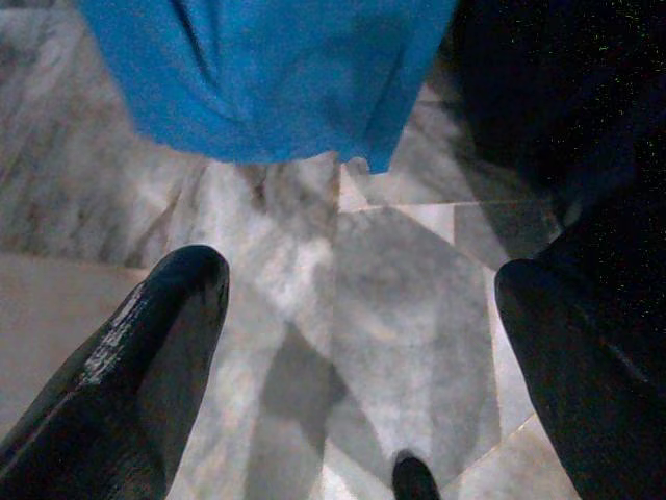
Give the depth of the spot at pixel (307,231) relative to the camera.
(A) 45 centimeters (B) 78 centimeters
(B) 78 centimeters
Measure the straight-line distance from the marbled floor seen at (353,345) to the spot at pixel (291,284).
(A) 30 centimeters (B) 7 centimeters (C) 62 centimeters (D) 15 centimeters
(D) 15 centimeters
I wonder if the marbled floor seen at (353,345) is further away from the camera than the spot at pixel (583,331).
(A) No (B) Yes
(B) Yes
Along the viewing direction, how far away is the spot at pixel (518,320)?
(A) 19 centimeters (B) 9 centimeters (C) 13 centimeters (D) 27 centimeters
(B) 9 centimeters
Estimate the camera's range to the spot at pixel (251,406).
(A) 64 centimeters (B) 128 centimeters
(A) 64 centimeters
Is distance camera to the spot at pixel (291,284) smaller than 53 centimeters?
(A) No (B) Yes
(A) No
